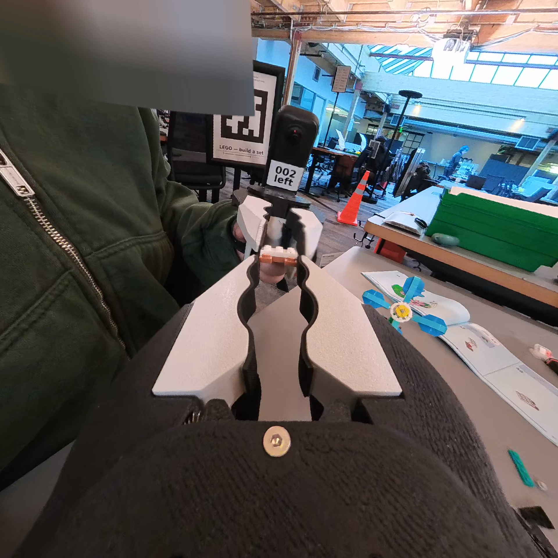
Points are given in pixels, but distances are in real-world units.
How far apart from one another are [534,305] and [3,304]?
34.51 inches

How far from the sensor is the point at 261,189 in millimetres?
257

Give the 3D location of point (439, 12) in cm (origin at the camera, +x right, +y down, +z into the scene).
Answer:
(255.2, -422.8, 372.0)

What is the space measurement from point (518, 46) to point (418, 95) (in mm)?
1980

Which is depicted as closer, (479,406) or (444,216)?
(479,406)

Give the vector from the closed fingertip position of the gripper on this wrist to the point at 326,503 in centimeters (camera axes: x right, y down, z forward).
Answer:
(0.9, 5.4, -11.1)

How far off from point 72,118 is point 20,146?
5.3 centimetres

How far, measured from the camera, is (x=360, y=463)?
1.84 inches

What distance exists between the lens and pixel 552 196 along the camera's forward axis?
15.571ft

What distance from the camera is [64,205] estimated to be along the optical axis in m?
0.178

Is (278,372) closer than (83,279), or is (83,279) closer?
(83,279)

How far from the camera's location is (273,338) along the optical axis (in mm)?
343

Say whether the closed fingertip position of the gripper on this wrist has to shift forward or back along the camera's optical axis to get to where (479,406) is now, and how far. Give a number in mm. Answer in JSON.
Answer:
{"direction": "forward", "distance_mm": 159}

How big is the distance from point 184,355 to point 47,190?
0.189m

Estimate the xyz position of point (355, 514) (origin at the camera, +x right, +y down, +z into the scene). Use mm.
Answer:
(13, 41, 41)

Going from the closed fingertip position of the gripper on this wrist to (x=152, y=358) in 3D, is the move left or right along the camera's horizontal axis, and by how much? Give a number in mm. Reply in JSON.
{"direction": "left", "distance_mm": 39}

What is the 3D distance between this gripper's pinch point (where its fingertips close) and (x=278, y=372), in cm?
19.4

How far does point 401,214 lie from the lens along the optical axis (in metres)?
0.802

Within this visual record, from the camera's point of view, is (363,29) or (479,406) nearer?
(479,406)

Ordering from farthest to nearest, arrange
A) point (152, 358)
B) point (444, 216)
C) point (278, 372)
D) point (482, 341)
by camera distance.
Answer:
point (444, 216), point (482, 341), point (278, 372), point (152, 358)

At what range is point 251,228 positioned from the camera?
0.170m

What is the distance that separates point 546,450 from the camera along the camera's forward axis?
27.9 centimetres

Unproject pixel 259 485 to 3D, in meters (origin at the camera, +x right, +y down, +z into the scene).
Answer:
(-0.004, 0.039, 0.044)

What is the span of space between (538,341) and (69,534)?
0.710 m

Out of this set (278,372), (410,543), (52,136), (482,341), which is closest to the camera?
(410,543)

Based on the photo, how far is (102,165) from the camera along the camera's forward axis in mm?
218

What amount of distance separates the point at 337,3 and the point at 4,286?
6948 mm
